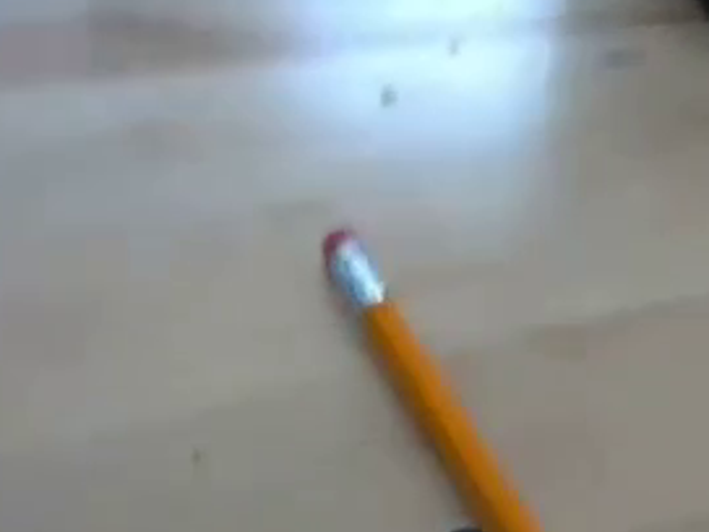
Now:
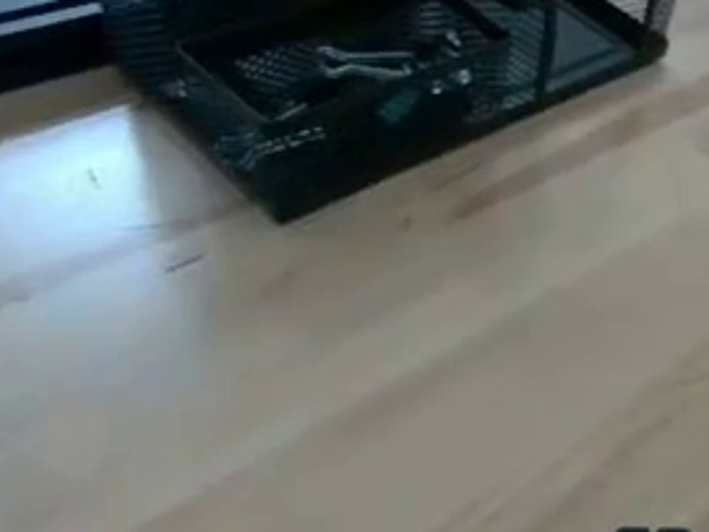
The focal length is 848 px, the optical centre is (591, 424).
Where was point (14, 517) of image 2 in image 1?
[397, 278]
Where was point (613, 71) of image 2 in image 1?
out of view
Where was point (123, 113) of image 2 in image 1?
out of view
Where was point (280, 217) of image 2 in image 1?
out of view
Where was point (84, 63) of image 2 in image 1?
out of view
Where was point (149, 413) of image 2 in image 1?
[560, 211]
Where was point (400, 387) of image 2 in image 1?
out of view
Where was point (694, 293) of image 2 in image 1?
out of view
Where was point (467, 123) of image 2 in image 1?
out of view
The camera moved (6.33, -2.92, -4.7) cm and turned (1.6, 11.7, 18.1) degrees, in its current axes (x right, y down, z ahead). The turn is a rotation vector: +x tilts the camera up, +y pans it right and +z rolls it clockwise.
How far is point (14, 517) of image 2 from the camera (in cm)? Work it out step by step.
Match in image 1: (397, 278)
Lens distortion: too large to triangulate
Depth ≈ 20.7 cm
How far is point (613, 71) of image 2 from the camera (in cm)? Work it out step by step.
Match in image 1: out of view, so can't triangulate
Depth ≈ 36.7 cm
